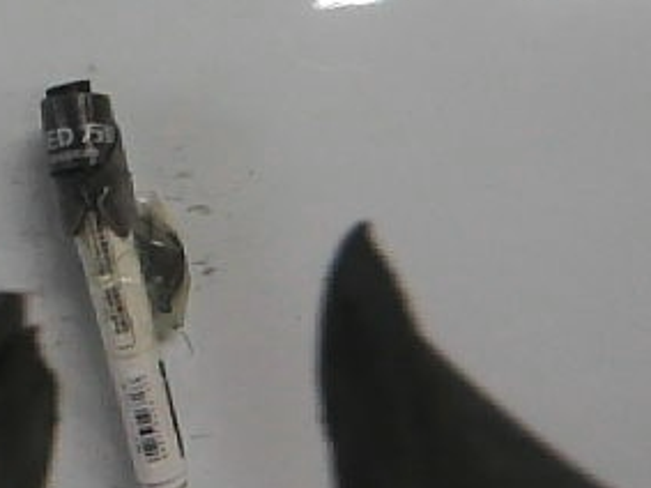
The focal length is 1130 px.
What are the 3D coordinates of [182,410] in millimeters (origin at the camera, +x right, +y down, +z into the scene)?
(-42, 49, 340)

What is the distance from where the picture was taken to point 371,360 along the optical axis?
0.348ft

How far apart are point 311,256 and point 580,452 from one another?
0.096m

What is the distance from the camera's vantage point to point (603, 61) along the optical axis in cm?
33.2

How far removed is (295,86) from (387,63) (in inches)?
1.08

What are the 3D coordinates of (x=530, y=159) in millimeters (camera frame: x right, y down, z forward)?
(59, -25, 335)

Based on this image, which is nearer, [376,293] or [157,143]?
[376,293]

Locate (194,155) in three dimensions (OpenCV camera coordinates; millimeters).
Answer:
(-38, -26, 328)

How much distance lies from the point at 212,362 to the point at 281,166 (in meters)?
0.061

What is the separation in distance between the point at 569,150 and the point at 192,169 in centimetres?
10.9

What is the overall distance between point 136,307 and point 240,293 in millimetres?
37

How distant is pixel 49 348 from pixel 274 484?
7.8 centimetres

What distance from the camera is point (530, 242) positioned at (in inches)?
13.34

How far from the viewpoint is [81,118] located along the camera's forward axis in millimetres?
293

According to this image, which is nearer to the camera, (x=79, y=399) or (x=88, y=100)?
(x=88, y=100)

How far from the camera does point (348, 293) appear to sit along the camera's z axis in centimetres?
11.3

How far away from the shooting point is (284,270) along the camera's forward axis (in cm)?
33.5

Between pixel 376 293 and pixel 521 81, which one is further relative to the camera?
pixel 521 81

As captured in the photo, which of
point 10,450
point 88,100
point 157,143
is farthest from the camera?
point 157,143

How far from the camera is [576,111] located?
13.15 inches

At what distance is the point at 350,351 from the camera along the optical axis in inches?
4.42

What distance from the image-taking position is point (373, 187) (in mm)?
333

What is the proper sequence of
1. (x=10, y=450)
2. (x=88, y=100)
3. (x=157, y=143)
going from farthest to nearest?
(x=157, y=143) > (x=88, y=100) > (x=10, y=450)
